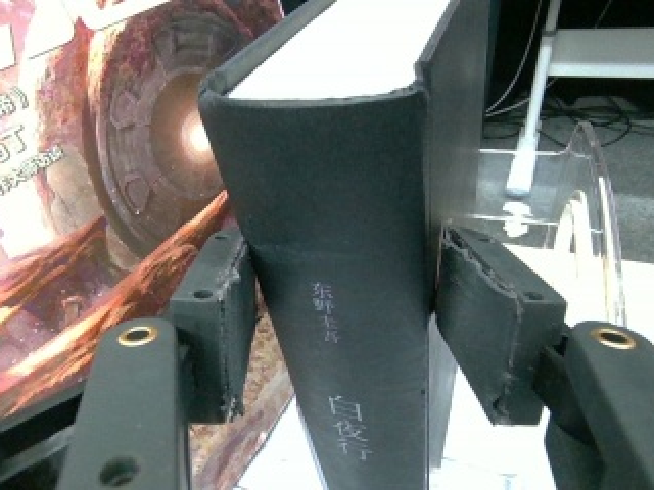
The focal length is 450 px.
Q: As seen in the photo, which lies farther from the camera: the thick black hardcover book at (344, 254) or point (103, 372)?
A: the thick black hardcover book at (344, 254)
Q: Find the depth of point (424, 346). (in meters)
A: approximately 0.100 m
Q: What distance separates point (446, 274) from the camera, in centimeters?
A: approximately 9.7 cm
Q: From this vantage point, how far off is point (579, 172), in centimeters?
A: approximately 17.7 cm
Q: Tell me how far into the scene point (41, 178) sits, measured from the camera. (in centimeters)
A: approximately 12.7 cm
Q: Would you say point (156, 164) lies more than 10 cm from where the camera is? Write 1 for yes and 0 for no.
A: 1
